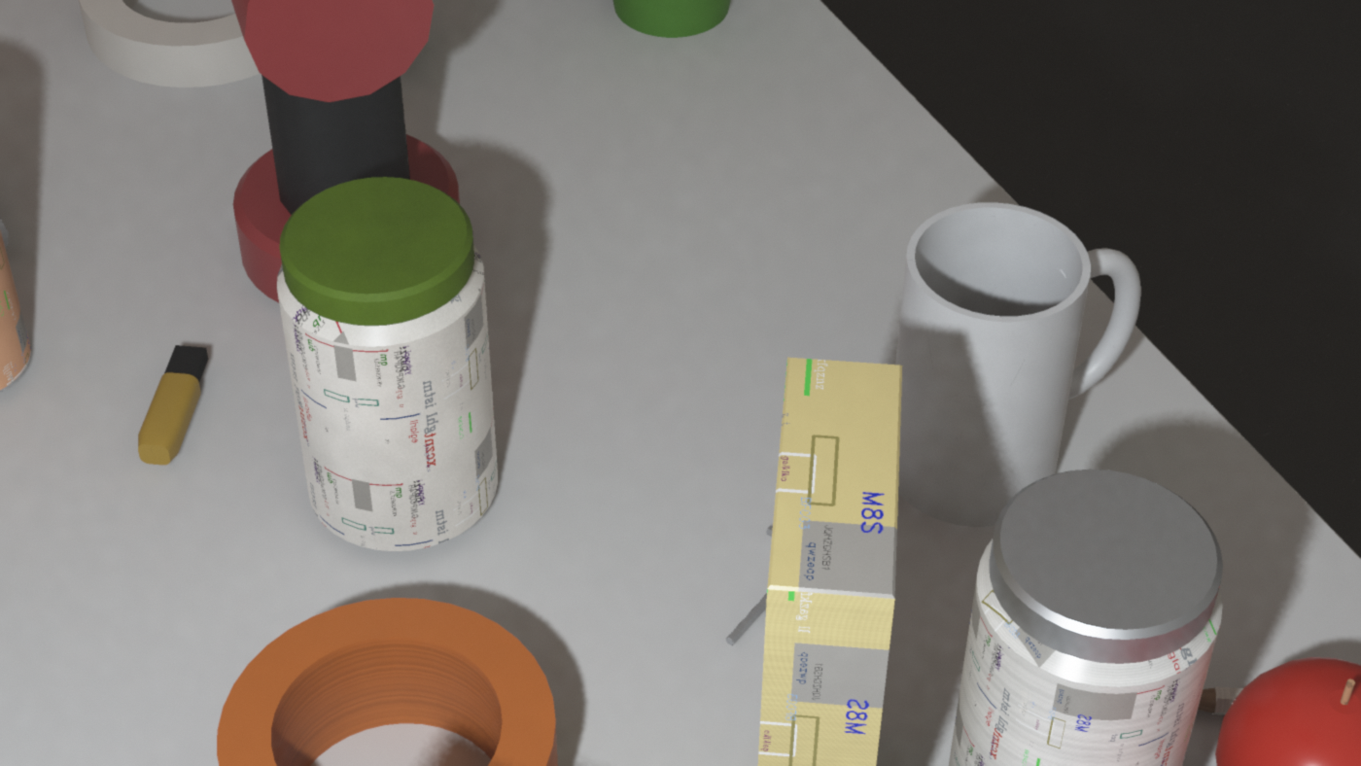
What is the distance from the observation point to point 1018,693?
67.8cm

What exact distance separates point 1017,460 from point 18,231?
456mm

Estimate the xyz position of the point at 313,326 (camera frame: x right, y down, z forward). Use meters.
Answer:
(-0.128, -0.020, 0.787)

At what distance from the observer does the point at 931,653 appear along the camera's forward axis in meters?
0.830

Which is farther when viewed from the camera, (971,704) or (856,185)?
(856,185)

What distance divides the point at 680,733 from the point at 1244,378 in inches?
63.63

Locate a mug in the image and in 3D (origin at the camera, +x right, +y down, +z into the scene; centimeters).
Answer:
[995, 366], at (11.4, -0.6, 81.7)

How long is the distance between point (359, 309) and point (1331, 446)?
1.648 m

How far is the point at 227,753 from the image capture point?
2.412ft

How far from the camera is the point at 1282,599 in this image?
0.850 metres

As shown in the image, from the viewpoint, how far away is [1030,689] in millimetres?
672

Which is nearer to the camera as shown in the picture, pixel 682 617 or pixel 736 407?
pixel 682 617

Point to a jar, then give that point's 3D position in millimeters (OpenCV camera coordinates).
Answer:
(389,362), at (-102, -7, 788)

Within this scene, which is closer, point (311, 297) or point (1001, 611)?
point (1001, 611)

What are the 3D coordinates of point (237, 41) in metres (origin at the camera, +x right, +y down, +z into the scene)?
(-0.210, -0.162, 1.067)

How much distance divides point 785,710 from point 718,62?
511mm

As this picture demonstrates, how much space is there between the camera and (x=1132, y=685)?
660mm

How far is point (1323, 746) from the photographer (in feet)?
2.377

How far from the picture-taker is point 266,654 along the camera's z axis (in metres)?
0.765
